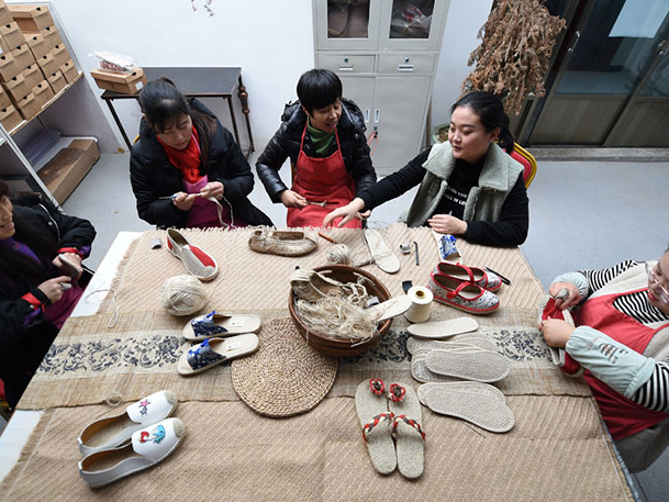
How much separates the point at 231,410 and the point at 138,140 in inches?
55.1

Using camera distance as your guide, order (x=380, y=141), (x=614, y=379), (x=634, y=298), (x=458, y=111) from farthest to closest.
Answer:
(x=380, y=141), (x=458, y=111), (x=634, y=298), (x=614, y=379)

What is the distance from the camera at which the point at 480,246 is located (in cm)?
150

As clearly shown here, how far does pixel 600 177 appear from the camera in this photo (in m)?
3.59

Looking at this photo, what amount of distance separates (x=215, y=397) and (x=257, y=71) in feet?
10.4

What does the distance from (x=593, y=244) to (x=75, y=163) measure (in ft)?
15.0

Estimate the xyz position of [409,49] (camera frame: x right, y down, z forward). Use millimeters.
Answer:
(594, -1591, 2871)

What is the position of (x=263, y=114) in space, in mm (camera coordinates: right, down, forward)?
(-724, -1380, 3682)

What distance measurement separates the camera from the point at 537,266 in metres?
2.68

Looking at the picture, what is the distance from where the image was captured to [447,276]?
1270 millimetres

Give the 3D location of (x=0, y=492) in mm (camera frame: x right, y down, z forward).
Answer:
(-786, 570, 843)

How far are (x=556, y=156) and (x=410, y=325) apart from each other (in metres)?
3.64

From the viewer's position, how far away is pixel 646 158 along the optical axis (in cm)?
384

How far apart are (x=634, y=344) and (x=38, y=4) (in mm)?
4365

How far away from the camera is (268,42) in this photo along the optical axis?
10.5 ft

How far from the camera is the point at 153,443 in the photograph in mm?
882

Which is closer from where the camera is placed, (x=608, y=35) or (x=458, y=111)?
(x=458, y=111)

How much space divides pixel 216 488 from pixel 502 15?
3226 mm

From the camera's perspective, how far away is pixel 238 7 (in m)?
3.01

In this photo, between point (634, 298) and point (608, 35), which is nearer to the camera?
point (634, 298)

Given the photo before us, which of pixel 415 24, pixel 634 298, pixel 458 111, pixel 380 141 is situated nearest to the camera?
pixel 634 298

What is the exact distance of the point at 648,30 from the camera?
3264 millimetres

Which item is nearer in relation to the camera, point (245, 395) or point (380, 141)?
point (245, 395)
